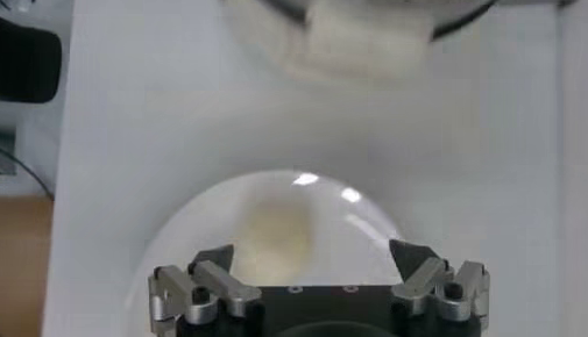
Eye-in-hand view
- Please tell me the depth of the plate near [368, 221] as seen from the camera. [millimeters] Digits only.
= 419
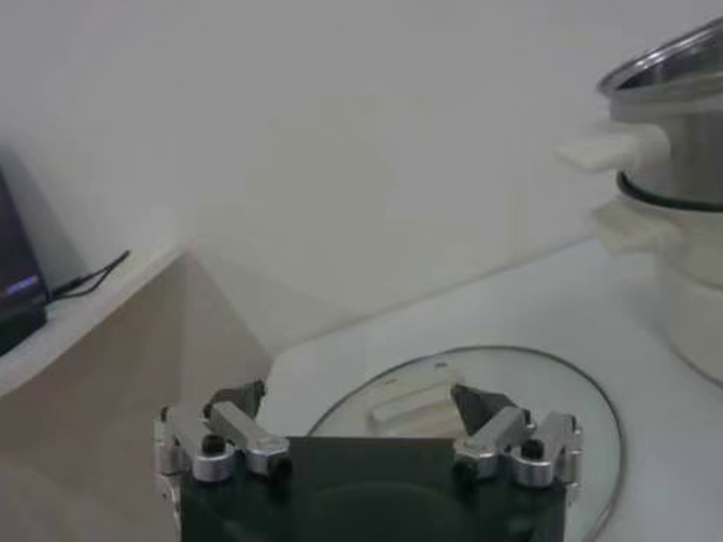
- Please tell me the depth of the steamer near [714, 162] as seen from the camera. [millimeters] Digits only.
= 264
